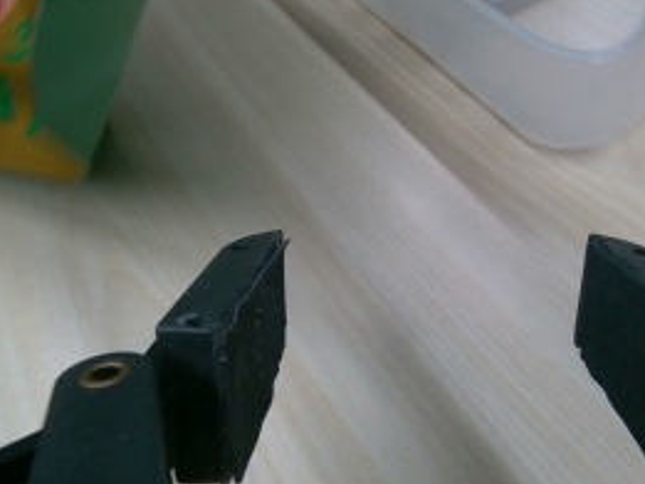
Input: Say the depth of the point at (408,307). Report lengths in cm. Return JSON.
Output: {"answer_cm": 16.8}
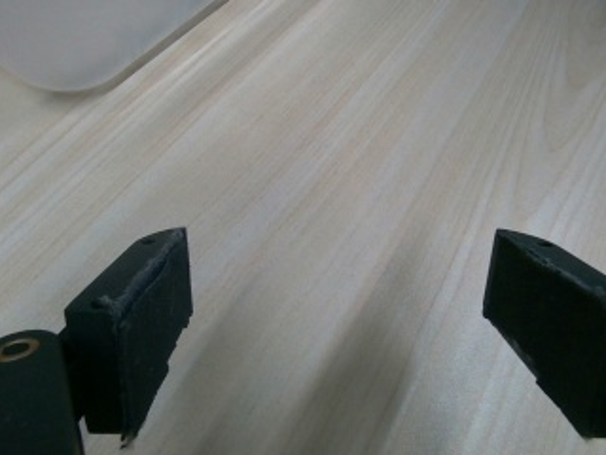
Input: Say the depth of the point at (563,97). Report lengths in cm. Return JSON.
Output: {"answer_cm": 18.3}
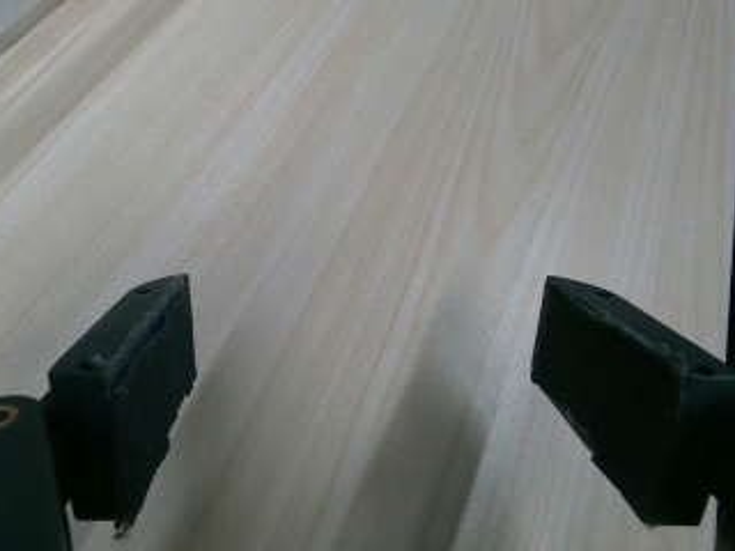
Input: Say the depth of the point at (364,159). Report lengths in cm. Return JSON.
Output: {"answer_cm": 14.9}
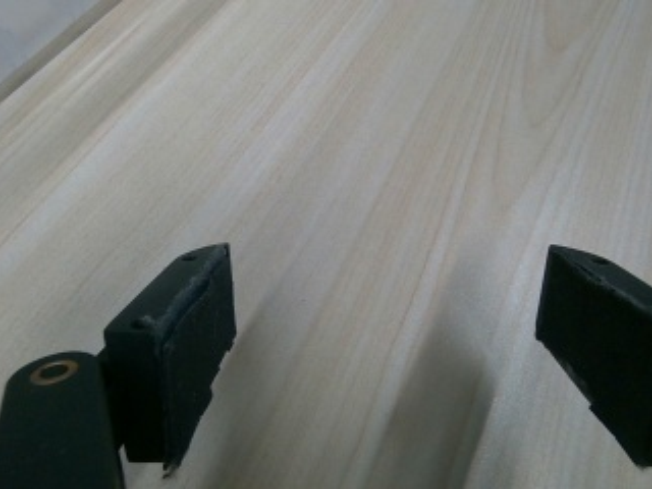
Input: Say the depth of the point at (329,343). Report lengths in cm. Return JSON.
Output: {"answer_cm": 11.8}
